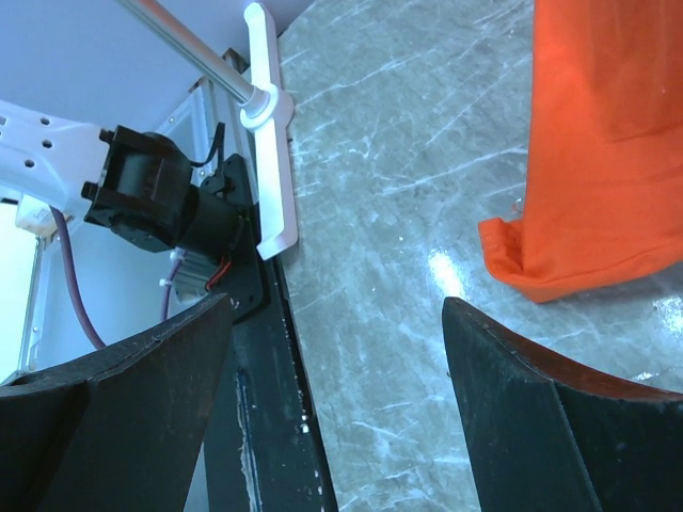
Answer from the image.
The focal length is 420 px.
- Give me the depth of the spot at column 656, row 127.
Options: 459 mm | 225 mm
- 225 mm
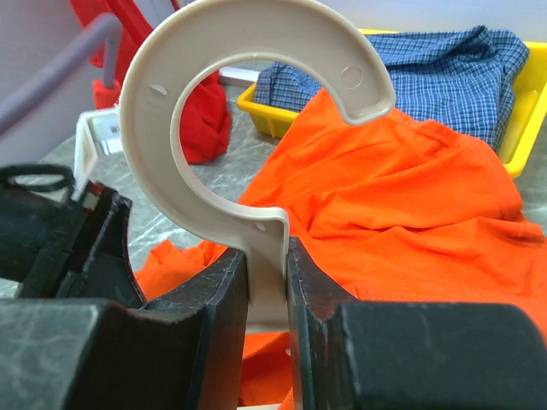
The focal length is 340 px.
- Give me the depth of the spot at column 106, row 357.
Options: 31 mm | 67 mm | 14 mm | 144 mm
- 31 mm
